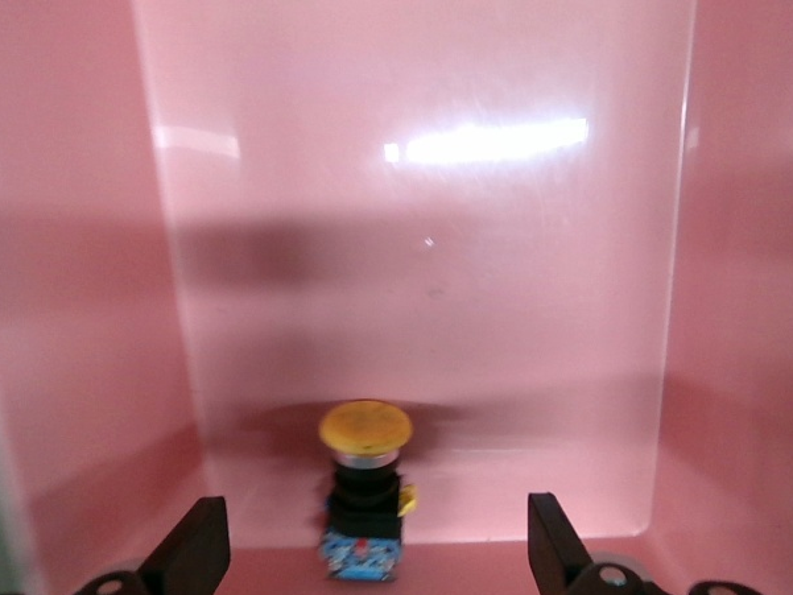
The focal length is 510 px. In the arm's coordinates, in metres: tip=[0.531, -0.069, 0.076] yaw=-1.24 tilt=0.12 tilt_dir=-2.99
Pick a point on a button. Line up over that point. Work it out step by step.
Button: pixel (366, 490)
Where the gripper would land: (388, 430)
Offset right in the image ≈ -0.010 m
Offset up in the image ≈ -0.025 m
Image right, in the arm's axes = (cos(yaw), sin(yaw)) = (cos(-1.24), sin(-1.24)) = (0.325, -0.946)
Image up, in the arm's axes = (-sin(yaw), cos(yaw)) = (0.946, 0.325)
Move = offset right · image right + offset up · image up = -0.010 · (0.325, -0.946) + (-0.025) · (0.946, 0.325) = (-0.027, 0.001) m
Target = tip + move = (0.531, -0.069) + (-0.027, 0.001) = (0.504, -0.068) m
Length of the move = √((-0.027)² + 0.001²) = 0.027 m
Lined up before moving (within 0.02 m)? 0.027 ≥ 0.02, so no
